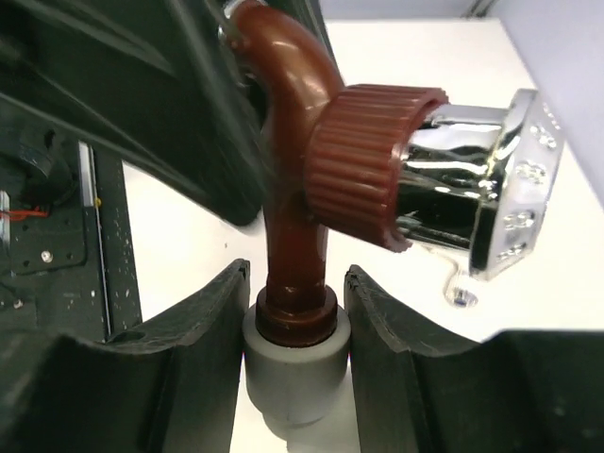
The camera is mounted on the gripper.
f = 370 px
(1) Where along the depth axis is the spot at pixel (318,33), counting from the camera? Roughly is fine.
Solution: Approximately 11 centimetres.
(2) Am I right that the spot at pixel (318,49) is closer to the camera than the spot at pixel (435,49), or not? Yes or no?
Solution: Yes.
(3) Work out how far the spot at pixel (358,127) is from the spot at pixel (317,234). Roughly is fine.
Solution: I'd say 3 centimetres.
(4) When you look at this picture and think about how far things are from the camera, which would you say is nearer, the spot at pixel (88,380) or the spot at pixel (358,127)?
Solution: That would be the spot at pixel (88,380).
